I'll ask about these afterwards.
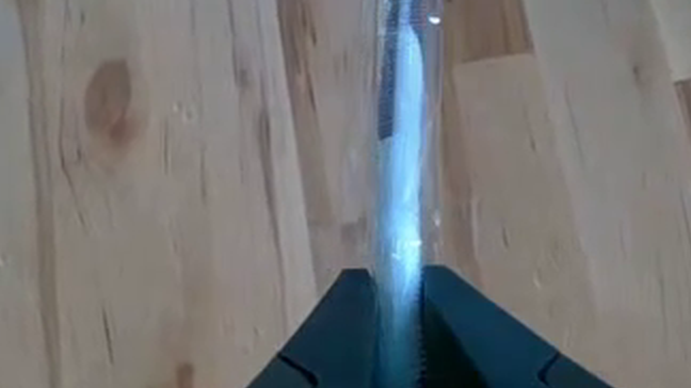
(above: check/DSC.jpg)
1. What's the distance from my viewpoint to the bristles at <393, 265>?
Roughly 102 mm
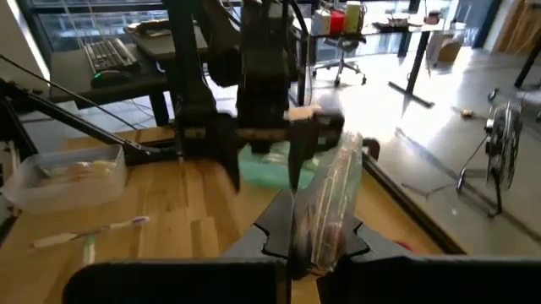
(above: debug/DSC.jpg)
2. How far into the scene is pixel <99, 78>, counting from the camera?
Roughly 895 mm
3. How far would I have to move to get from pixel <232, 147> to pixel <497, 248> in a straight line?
Roughly 1771 mm
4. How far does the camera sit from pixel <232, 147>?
Roughly 272 mm
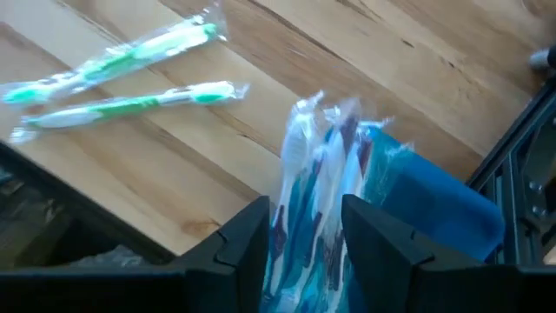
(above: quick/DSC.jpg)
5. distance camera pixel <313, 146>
Roughly 151 mm
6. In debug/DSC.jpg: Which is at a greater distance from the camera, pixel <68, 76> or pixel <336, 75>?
Pixel <336, 75>
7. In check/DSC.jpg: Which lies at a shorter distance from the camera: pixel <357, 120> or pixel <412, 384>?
Pixel <412, 384>
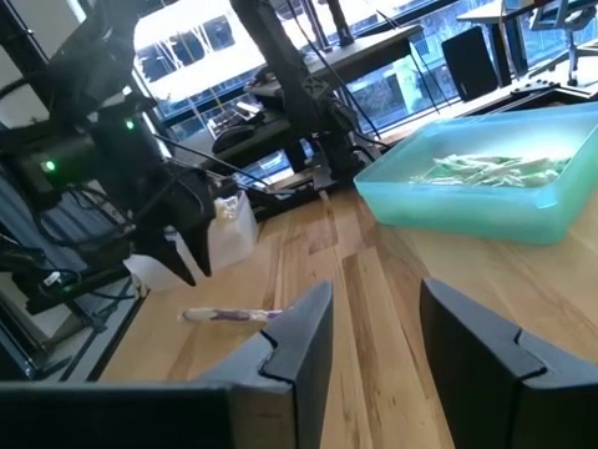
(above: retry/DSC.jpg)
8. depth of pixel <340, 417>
Roughly 301 mm
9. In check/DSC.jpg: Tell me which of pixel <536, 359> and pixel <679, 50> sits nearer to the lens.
Pixel <536, 359>
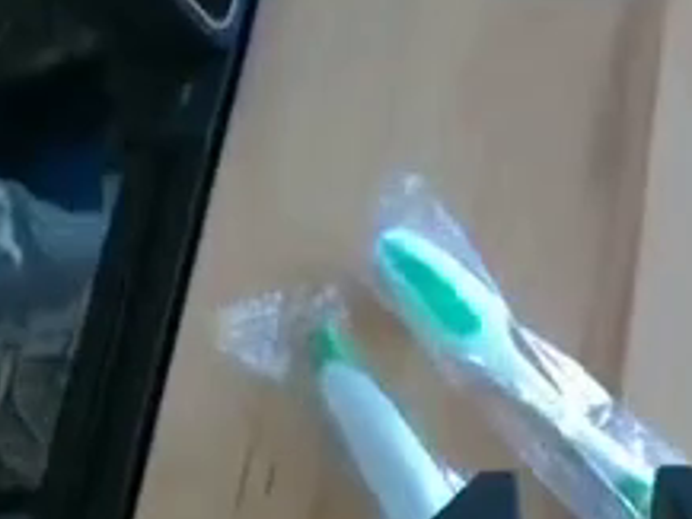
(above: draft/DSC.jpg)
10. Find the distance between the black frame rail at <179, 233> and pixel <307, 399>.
Roughly 48 mm
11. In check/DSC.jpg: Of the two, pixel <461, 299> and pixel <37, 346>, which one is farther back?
Pixel <37, 346>
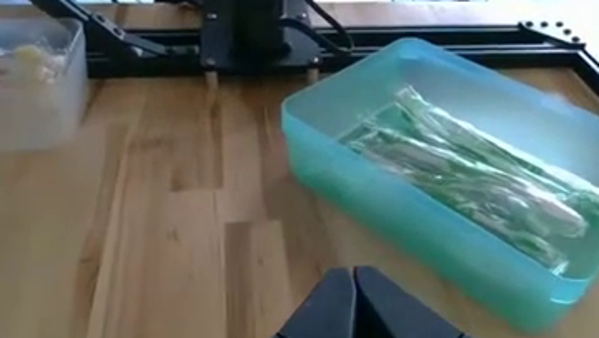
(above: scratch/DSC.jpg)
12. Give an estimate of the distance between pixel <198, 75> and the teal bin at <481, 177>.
Roughly 317 mm
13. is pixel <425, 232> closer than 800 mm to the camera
Yes
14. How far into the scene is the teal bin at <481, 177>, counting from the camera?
Roughly 411 mm
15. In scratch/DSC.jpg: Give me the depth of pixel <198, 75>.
Roughly 580 mm
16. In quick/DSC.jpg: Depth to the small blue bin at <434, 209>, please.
Roughly 171 mm
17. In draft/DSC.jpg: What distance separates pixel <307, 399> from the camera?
Roughly 209 mm
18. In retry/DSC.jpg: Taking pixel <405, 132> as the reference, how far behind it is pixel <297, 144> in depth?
Roughly 281 mm
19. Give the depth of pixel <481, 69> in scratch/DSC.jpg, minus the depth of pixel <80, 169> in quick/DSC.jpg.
232 mm
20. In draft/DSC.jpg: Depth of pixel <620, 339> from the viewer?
Roughly 193 mm
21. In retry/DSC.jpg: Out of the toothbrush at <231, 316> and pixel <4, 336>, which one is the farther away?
Pixel <4, 336>
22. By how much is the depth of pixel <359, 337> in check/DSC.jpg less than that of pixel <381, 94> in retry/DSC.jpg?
3497 mm
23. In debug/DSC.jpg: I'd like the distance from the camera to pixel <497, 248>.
Roughly 1447 mm
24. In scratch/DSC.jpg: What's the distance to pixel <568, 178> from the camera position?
Roughly 449 mm
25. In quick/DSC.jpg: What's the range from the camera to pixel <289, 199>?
Roughly 161 mm
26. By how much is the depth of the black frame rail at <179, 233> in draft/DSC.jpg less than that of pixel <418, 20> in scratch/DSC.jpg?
464 mm
